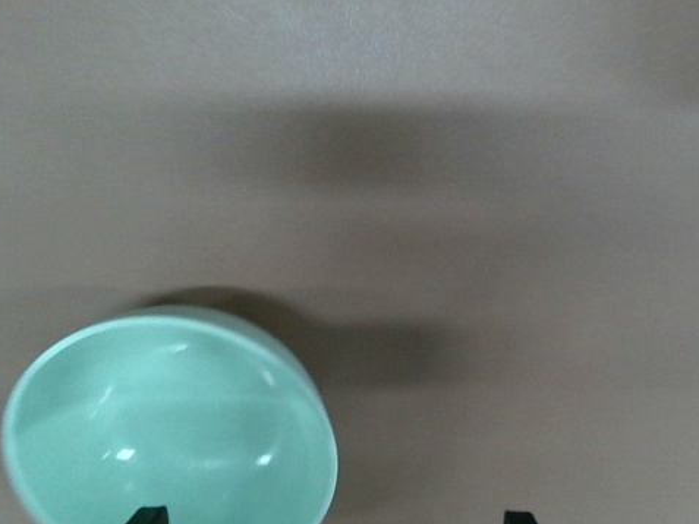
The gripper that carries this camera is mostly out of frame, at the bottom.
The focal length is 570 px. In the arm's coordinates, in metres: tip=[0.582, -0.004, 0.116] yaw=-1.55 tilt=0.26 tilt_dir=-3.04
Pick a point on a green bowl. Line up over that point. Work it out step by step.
Green bowl: pixel (178, 409)
Spot straight below the gripper: (348, 351)
Offset right in the image: about -0.084 m
Offset up in the image: about -0.027 m
Image right, in the arm's axes = (cos(yaw), sin(yaw)) = (cos(-1.55), sin(-1.55)) = (0.021, -1.000)
Image up, in the arm's axes = (-sin(yaw), cos(yaw)) = (1.000, 0.021)
Move = offset right * image right + offset up * image up = -0.084 * (0.021, -1.000) + (-0.027) * (1.000, 0.021) = (-0.029, 0.083) m
Goal = tip + move = (0.582, -0.004) + (-0.029, 0.083) = (0.553, 0.079) m
Distance to move = sqrt((-0.029)^2 + 0.083^2) = 0.088 m
Lined up already (within 0.02 m)? 0.088 >= 0.02, so no
